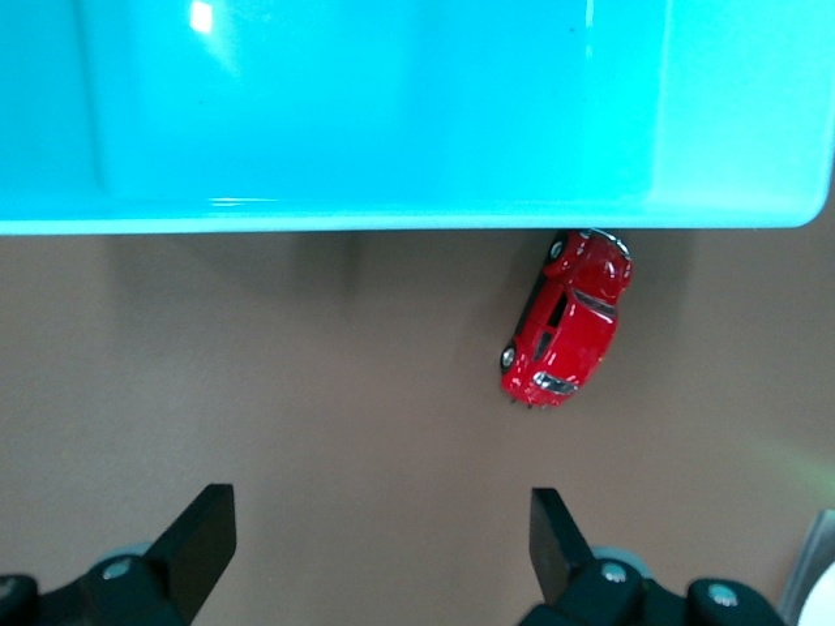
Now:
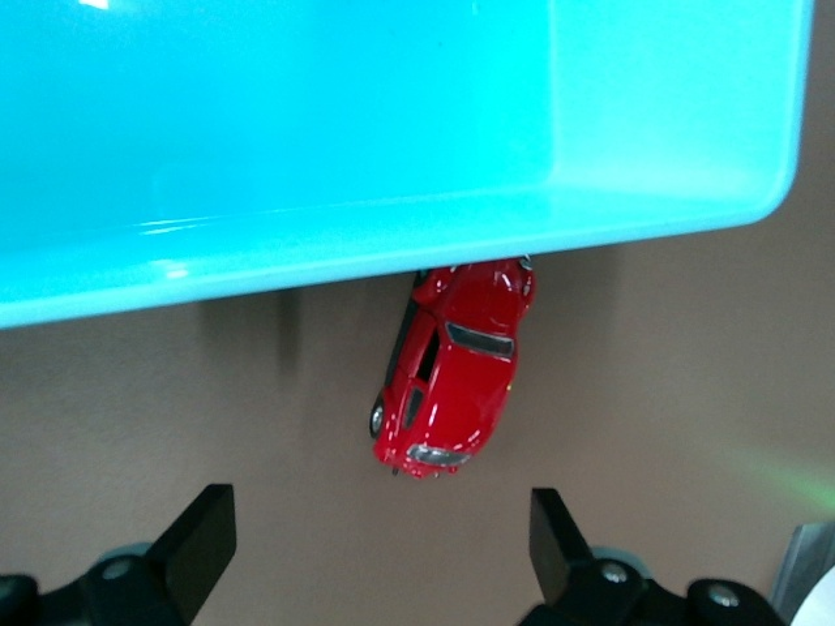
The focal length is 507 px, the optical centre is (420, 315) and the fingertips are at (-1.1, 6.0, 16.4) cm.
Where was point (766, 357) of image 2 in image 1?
[796, 358]
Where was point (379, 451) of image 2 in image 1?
[507, 381]
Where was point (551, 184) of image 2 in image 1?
[647, 201]
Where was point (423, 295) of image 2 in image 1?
[552, 270]
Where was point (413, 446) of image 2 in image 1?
[538, 373]
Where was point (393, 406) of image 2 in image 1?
[523, 346]
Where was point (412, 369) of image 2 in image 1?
[543, 319]
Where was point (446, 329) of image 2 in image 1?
[572, 292]
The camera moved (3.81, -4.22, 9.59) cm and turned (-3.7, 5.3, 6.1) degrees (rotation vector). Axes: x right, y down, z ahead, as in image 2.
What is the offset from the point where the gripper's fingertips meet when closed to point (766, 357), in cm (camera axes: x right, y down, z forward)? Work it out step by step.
Match in image 1: (796, 358)
Lens distortion: small
With the camera's turn undone = (796, 358) rotated by (3.7, -5.3, -6.1) degrees = (728, 288)
Parallax in y = 288 − 357 = -69 px
Pixels from centre = 288 − 315 = -27 px
Depth = (focal length × move down − pixels from centre × move ahead) ÷ parallax = (507 × (-4.22) − (-27) × 9.59) ÷ (-69) = (-2139.54 − (-258.93)) ÷ (-69) = -1880.61 ÷ (-69) = 27.3 cm
Right of the camera ≈ 18.9 cm
Down from the camera ≈ 2.3 cm
Offset = (right, down, depth) − fingertips = (18.9, 2.3, 27.3) − (-1.1, 6.0, 16.4) = (20.0, -3.7, 10.9) cm
If I closed now, would that point be between the fingertips? no
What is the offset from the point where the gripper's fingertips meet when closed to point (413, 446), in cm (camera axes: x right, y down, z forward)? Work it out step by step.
Match in image 1: (538, 373)
Lens distortion: small
With the camera's turn undone = (538, 373) rotated by (3.7, -5.3, -6.1) degrees = (493, 329)
Parallax in y = 329 − 446 = -117 px
Pixels from centre = 329 − 315 = 14 px
Depth = (focal length × move down − pixels from centre × move ahead) ÷ parallax = (507 × (-4.22) − 14 × 9.59) ÷ (-117) = (-2139.54 − 134.26) ÷ (-117) = -2273.8 ÷ (-117) = 19.4 cm
Right of the camera = (x − centre x) × depth ÷ focal length = (413 − 420) × 19.4 ÷ 507 = -0.3 cm
Down from the camera = (y − centre y) × depth ÷ focal length = (446 − 315) × 19.4 ÷ 507 = 5.0 cm
Offset = (right, down, depth) − fingertips = (-0.3, 5.0, 19.4) − (-1.1, 6.0, 16.4) = (0.8, -1.0, 3.0) cm
If I closed now, would that point be between the fingertips? no
